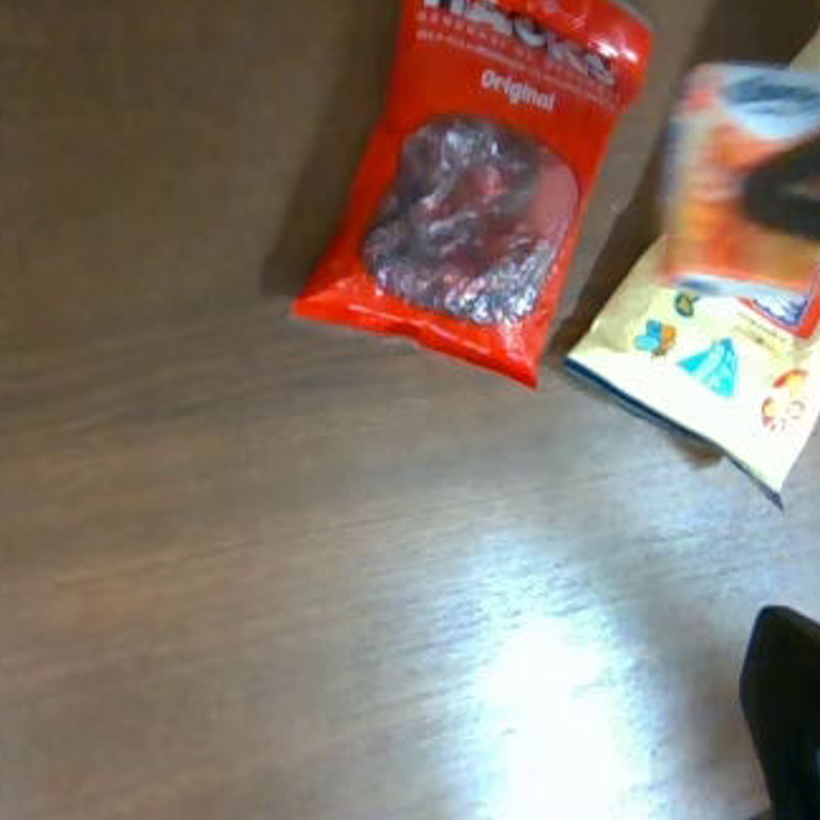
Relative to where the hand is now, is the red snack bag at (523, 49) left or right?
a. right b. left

a

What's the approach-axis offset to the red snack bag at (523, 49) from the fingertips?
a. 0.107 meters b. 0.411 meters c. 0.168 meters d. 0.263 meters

d

